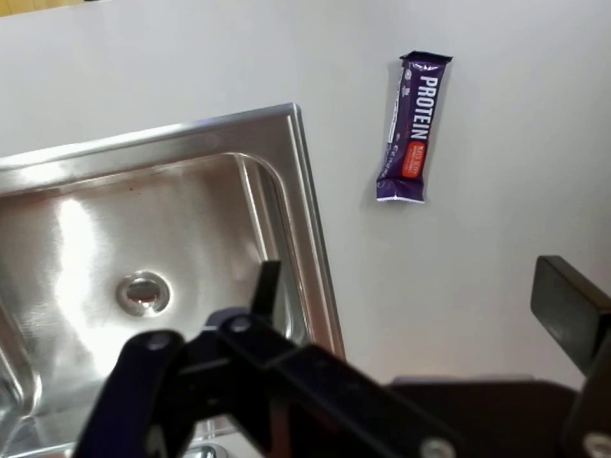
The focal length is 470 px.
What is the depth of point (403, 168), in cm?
45.2
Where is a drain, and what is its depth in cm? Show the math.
Position in the image: (142, 291)
Edges: (116, 293), (168, 293)
Size in the image = 168 - 116 = 52 px
Real size ≈ 6.2 cm
Depth = focal length * real size / size in the image = 470 * 6.2 / 52 = 56.0 cm
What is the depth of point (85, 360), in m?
0.595
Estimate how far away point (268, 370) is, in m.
0.094
